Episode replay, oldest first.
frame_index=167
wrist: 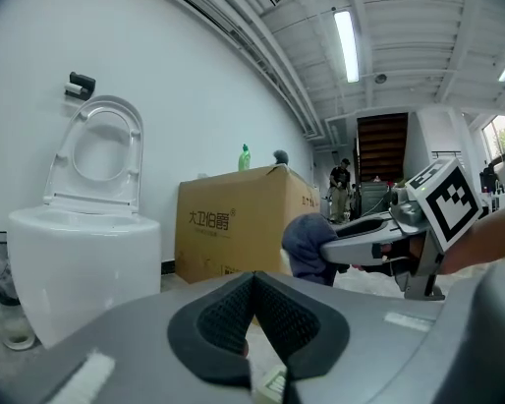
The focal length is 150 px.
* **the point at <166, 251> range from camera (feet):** 3.0
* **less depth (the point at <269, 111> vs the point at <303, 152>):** point at <269, 111>
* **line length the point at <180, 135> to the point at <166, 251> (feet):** 2.8
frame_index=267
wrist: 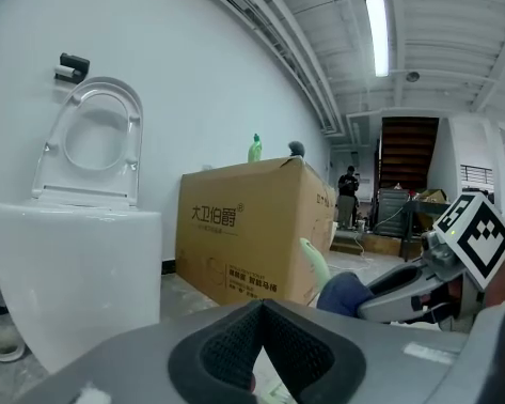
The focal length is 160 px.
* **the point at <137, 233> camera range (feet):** 0.6
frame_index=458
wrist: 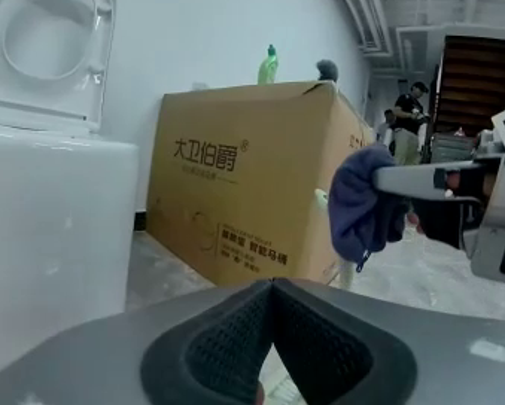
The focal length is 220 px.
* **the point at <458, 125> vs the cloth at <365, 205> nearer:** cloth at <365, 205>
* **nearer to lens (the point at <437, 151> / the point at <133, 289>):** point at <133, 289>
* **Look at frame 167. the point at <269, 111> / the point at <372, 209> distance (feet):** 8.4
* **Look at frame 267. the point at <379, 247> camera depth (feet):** 7.1
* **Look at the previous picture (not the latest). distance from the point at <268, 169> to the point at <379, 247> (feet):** 8.9
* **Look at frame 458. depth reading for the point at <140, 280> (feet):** 2.2
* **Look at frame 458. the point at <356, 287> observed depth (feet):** 2.7
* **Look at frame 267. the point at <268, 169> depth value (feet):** 1.9
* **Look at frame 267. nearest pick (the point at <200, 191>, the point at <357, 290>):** point at <357, 290>
